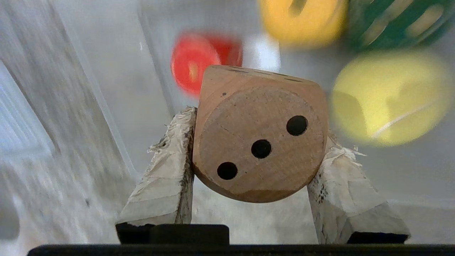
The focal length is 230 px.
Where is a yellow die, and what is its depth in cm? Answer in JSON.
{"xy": [301, 17], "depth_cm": 13.6}
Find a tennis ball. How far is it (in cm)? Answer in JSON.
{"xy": [391, 96], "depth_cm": 12.7}
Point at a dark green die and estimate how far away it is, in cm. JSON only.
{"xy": [391, 21], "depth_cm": 11.9}
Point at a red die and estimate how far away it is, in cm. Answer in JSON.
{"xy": [199, 60], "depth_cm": 17.9}
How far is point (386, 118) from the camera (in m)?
0.132
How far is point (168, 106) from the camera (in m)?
0.275
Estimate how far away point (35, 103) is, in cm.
39.4
